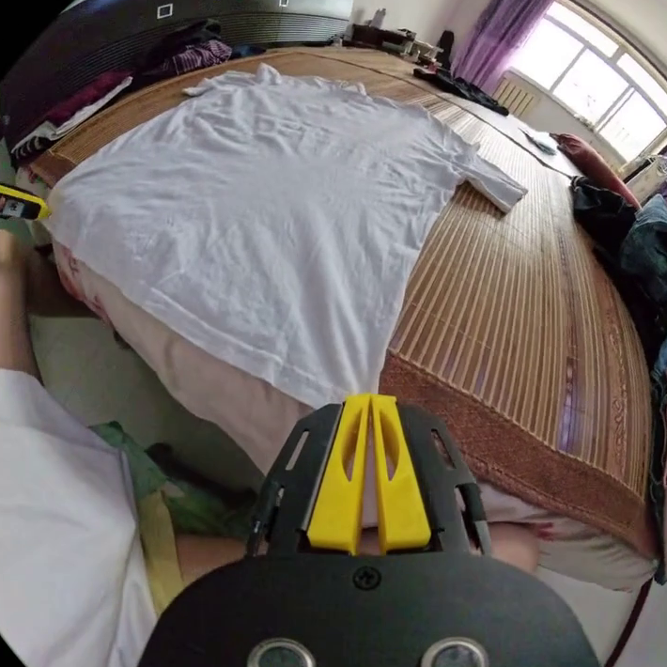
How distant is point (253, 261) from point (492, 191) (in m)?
0.569

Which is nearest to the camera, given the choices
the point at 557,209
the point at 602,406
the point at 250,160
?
the point at 602,406

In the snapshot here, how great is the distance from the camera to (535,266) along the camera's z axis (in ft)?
1.336

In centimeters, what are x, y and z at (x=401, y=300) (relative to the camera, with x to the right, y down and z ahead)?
(8.3, -4.2, 31.7)

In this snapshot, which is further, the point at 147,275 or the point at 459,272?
the point at 459,272

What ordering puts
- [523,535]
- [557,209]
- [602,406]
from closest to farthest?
1. [523,535]
2. [602,406]
3. [557,209]

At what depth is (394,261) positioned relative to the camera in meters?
0.345

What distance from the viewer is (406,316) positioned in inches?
12.11

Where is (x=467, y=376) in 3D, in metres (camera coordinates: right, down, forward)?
(0.155, 0.047, 0.279)

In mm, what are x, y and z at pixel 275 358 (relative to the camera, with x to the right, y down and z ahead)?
(-57, 23, 256)

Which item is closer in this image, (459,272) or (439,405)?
(439,405)

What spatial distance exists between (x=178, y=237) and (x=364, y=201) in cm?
27.6

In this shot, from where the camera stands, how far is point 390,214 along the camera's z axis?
39.6 cm

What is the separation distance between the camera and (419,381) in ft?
0.894

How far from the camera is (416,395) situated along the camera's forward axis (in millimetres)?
265

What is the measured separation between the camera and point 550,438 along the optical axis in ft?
0.808

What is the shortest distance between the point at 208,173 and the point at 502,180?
2.200 feet

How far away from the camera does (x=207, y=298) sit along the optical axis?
275mm

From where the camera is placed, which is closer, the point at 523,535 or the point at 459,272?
the point at 523,535

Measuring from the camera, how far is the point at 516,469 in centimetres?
22.6

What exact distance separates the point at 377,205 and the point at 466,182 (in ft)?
0.961

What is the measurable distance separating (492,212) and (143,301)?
2.044 ft

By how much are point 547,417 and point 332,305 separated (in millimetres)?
312
